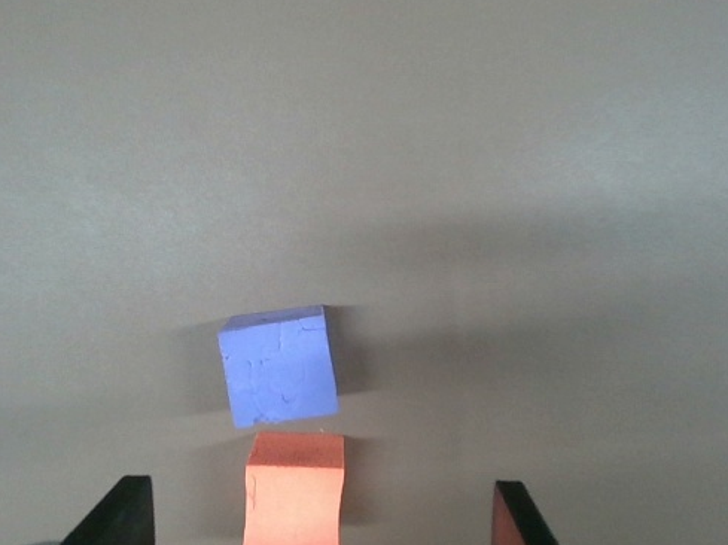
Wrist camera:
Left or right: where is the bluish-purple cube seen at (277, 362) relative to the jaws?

left

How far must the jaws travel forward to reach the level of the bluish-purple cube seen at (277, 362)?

170 millimeters

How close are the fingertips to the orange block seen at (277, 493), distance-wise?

15 millimeters

